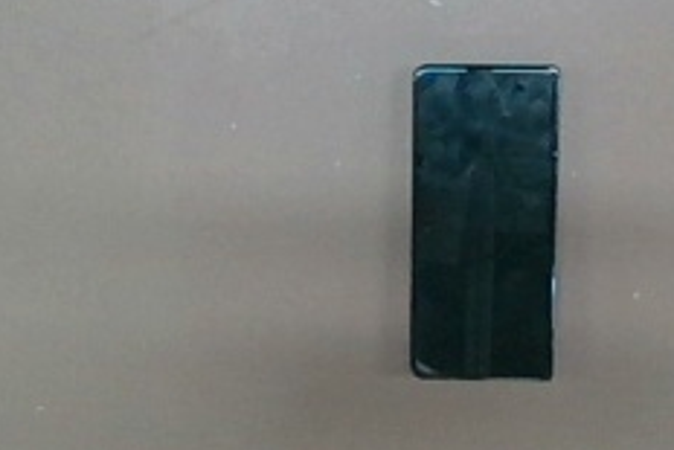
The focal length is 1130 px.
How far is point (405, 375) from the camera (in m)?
0.569
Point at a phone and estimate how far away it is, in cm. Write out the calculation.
Location: (480, 323)
Edges: (482, 379), (486, 65)
Apparent size = sqrt((486 - 482)^2 + (379 - 65)^2) = 314 px
True size: about 15.5 cm
Distance from the camera = focal length * true size / apparent size = 1130 * 15.5 / 314 = 55.8 cm
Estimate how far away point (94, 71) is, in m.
0.557
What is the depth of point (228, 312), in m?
0.567
